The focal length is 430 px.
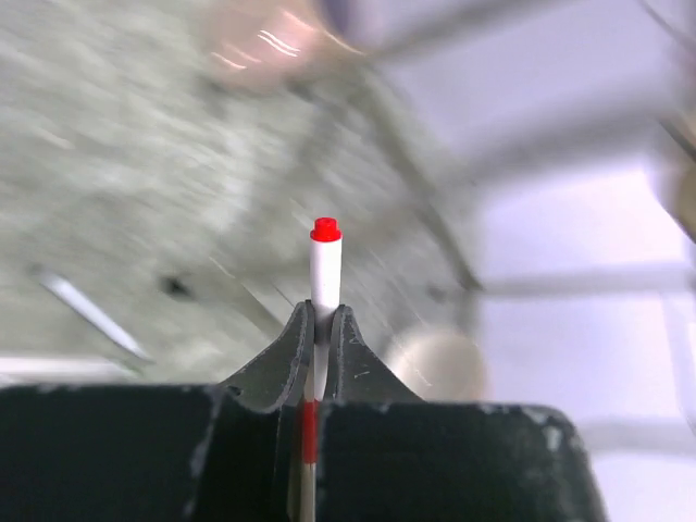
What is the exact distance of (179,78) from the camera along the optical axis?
343mm

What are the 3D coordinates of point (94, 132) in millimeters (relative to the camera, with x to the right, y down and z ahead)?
(-171, -89, 285)

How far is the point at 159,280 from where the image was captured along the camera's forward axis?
0.31 meters

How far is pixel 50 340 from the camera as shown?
0.833ft

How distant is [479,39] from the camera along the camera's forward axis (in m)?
0.55

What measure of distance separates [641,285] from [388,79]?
0.57 metres

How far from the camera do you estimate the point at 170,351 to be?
0.32 metres

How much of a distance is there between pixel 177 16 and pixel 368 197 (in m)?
0.29

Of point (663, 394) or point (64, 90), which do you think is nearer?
point (64, 90)

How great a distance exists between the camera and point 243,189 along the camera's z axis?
386 mm

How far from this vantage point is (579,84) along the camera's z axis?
0.61 m

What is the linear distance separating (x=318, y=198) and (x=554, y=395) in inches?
24.31

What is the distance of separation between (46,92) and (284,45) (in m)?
0.16

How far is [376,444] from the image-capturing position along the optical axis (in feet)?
0.10

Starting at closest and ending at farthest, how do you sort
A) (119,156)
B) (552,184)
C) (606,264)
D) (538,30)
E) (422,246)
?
(119,156)
(538,30)
(422,246)
(606,264)
(552,184)

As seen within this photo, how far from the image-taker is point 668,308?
2.377 ft

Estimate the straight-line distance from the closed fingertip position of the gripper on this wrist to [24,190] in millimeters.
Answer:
220

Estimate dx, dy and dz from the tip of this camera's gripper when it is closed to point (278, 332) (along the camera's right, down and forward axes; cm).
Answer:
(-5.9, 4.8, 25.8)

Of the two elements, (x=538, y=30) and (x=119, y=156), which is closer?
(x=119, y=156)

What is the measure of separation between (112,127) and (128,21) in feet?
0.28

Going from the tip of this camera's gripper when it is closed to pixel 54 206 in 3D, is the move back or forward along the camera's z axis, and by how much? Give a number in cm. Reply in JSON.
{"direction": "forward", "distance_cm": 11.3}

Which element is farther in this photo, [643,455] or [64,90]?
[643,455]

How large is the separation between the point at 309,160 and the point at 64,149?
24.5 cm

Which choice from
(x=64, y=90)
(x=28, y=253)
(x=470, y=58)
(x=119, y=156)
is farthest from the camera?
(x=470, y=58)

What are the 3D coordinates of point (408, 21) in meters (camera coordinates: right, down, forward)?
(0.078, -0.307, 0.534)

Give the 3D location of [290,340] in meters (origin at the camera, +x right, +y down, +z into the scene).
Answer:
(-0.014, 0.019, 0.106)

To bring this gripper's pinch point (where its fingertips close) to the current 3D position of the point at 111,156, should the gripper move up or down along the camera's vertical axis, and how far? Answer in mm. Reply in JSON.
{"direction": "up", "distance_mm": 93}
